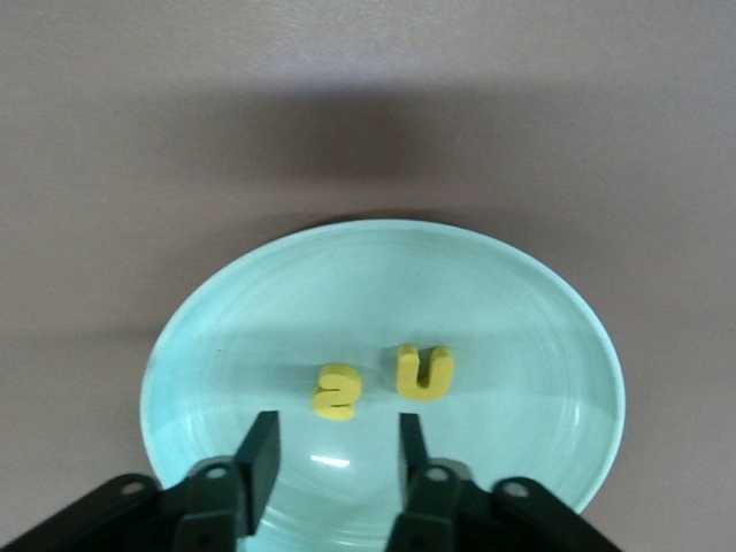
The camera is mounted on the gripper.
measured depth of pixel x=717, y=374 - 199 mm.
pixel x=335, y=125 to pixel x=152, y=400 straight line - 128 mm.
front-most of pixel x=335, y=125, pixel x=369, y=306 - Pixel x=335, y=125.
pixel x=666, y=147 camera distance - 159 mm.
pixel x=22, y=123 depth value - 158 mm.
d(pixel x=717, y=374, pixel x=22, y=123) - 300 mm.
pixel x=152, y=400 z-depth - 176 mm.
depth reading for pixel x=132, y=25 - 145 mm.
